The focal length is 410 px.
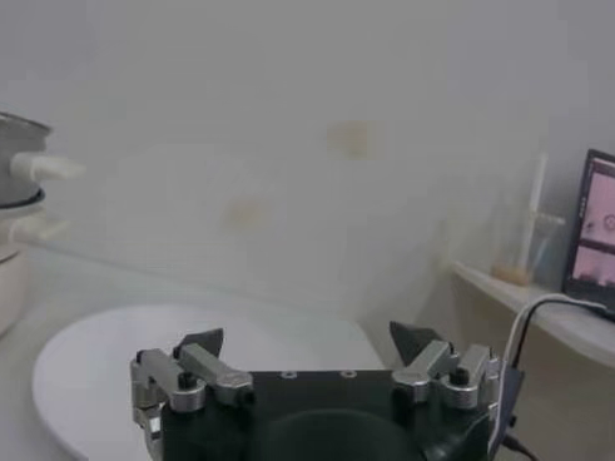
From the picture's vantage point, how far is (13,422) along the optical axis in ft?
1.043

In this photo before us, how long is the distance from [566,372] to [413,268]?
328 millimetres

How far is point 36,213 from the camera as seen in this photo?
406 millimetres

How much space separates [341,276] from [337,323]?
0.288 feet

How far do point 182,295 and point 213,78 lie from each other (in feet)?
1.202

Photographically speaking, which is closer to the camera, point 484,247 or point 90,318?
point 90,318

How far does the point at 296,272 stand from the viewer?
0.763 meters

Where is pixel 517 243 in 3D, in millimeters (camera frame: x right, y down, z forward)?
(354, 22, 707)

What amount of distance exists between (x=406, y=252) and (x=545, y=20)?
1.526ft

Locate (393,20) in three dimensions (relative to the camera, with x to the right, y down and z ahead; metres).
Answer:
(0.145, -0.352, 0.703)

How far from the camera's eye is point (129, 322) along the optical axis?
487 millimetres

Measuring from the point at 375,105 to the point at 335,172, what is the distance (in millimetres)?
132

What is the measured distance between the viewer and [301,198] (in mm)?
737

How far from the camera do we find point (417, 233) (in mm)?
773

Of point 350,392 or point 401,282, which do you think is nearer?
point 350,392

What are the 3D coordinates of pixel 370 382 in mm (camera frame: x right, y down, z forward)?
(24, 60, 161)

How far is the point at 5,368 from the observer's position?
37.7 centimetres

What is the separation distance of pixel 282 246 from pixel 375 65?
0.350 m

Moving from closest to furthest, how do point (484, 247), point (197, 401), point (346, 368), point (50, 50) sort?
point (197, 401), point (346, 368), point (50, 50), point (484, 247)

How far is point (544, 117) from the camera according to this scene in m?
0.762

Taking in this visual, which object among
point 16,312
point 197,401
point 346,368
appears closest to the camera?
point 197,401

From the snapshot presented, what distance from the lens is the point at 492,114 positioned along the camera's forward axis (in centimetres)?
75.0

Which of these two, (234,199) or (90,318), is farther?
(234,199)
